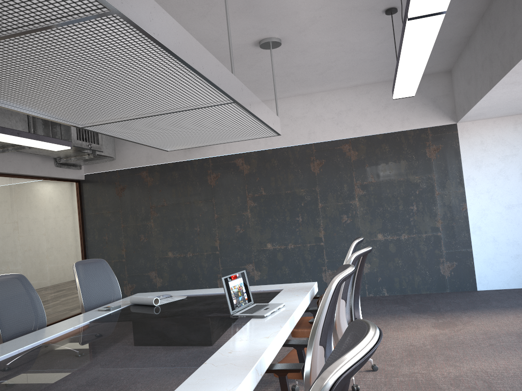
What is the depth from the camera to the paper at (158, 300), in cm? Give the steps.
Edges: (129, 297), (184, 298)
Real size across the line of sight ≈ 50.3 cm
Apparent size = √((184 − 129)² + (298 − 297)²) = 55 px
Focal length ≈ 450 px
Distance = focal length × real size ÷ apparent size = 450 × 50.3 ÷ 55 = 411.5 cm
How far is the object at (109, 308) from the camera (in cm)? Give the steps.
Edges: (98, 310), (121, 307)
Real size across the line of sight ≈ 20.0 cm
Apparent size = √((121 − 98)² + (310 − 307)²) = 23 px
Distance = focal length × real size ÷ apparent size = 450 × 20.0 ÷ 23 = 391.3 cm
